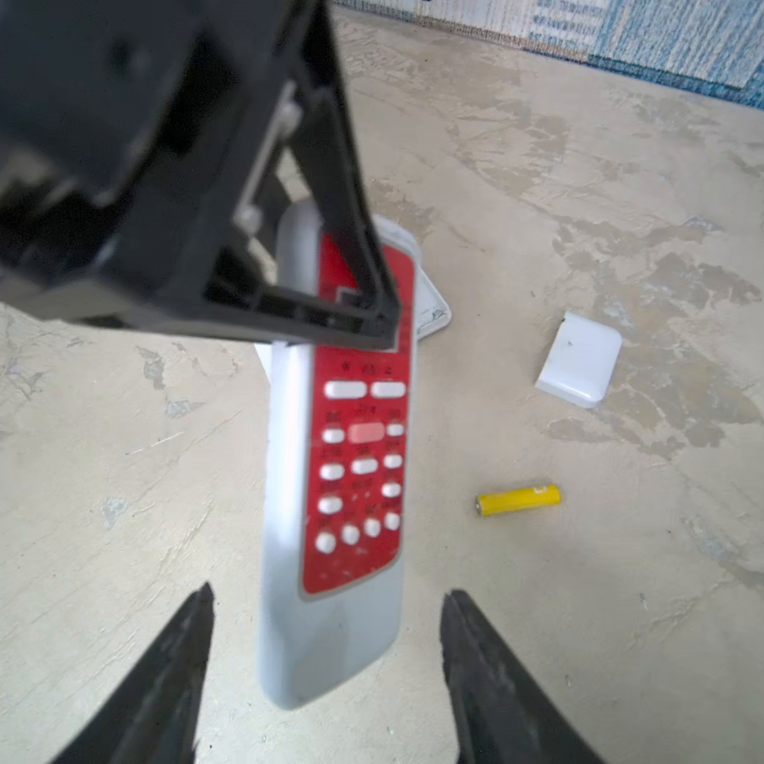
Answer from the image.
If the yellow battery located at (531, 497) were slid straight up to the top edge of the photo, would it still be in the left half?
no
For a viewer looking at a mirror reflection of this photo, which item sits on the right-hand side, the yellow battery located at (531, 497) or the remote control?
the remote control
